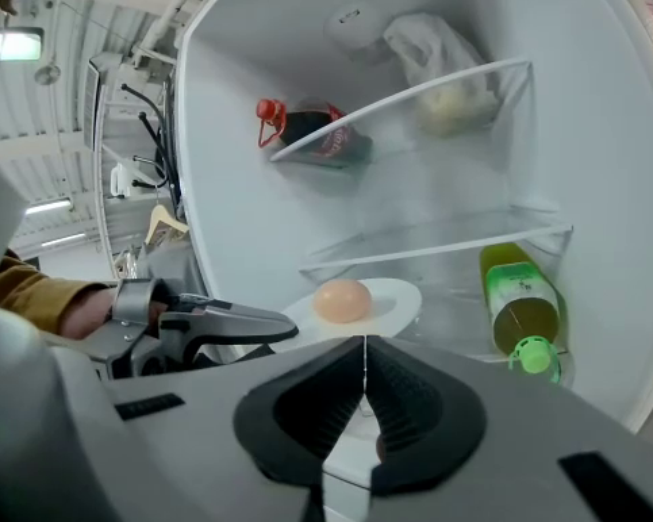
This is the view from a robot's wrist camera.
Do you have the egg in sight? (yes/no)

Yes

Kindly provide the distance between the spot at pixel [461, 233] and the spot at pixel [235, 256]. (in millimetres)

489

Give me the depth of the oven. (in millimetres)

Not found

